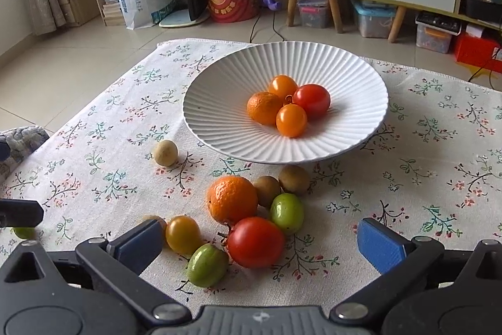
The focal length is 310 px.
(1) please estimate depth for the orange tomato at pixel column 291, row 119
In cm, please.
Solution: I'd estimate 29 cm.
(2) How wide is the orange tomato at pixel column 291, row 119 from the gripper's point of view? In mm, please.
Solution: About 30 mm, judging by the image.
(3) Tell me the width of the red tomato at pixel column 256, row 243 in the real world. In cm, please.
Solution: Just about 4 cm.
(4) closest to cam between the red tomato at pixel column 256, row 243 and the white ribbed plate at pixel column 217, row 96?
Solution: The red tomato is nearer.
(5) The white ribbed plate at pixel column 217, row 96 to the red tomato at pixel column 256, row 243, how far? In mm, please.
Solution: roughly 186 mm
